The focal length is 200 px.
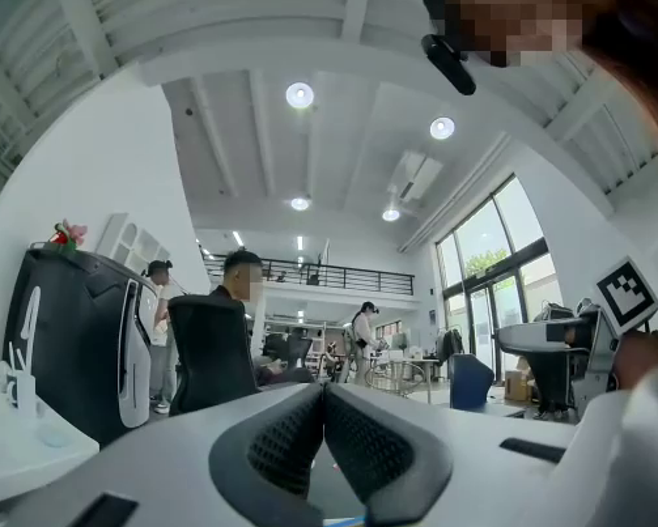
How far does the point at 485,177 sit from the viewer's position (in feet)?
13.64

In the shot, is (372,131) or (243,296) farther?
(372,131)

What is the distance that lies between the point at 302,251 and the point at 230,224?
2.80m

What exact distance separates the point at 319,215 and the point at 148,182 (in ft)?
18.58

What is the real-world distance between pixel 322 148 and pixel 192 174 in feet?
14.16

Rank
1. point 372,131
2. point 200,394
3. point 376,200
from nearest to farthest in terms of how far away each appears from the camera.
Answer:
point 200,394, point 372,131, point 376,200

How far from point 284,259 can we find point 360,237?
2.94m

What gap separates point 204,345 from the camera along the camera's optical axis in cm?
69.4

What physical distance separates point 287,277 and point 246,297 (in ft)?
19.96

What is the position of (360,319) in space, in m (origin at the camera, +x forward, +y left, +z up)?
(2.898, -0.481, -0.847)

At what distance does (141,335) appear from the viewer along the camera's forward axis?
780 millimetres

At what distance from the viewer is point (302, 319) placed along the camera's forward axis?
7035 mm

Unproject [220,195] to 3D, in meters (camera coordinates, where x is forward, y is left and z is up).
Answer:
(6.673, 3.958, 2.596)

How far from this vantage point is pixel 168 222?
2.50m

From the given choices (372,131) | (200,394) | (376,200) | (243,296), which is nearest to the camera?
(200,394)

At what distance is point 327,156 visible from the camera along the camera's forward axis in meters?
5.66

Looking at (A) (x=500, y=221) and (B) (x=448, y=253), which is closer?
(A) (x=500, y=221)

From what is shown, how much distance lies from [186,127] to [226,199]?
2.91 meters

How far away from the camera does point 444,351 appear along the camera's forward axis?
4.46 metres

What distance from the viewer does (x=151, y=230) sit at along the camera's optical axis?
2.13 metres

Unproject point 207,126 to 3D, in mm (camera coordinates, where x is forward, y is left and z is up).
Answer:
(4310, 3165, 3771)

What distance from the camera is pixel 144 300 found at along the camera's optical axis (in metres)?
0.83

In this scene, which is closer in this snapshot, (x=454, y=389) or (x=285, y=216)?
(x=454, y=389)
